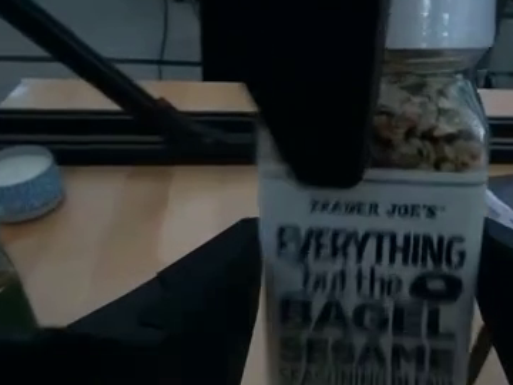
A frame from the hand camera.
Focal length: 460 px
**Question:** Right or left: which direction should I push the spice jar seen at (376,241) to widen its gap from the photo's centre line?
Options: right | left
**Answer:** right

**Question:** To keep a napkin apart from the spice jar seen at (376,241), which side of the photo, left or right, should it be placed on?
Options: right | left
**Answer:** left

